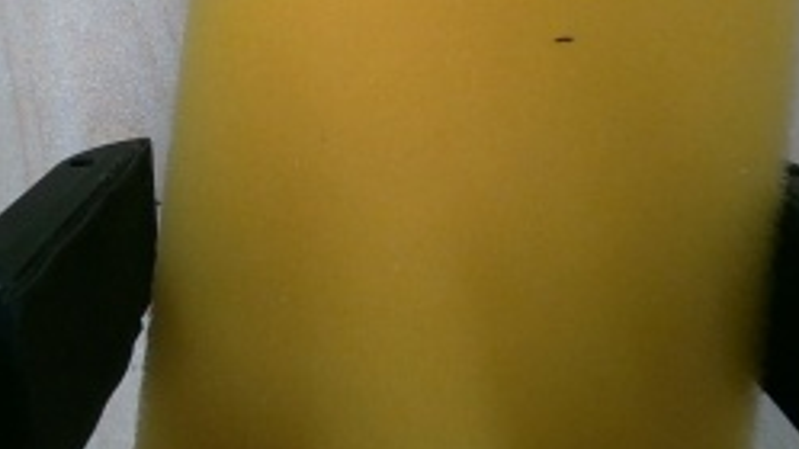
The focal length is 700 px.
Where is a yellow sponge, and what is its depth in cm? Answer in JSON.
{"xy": [479, 174], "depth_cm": 6.6}
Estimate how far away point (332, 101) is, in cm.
6.6
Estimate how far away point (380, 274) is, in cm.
6.6
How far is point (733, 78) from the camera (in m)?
0.07
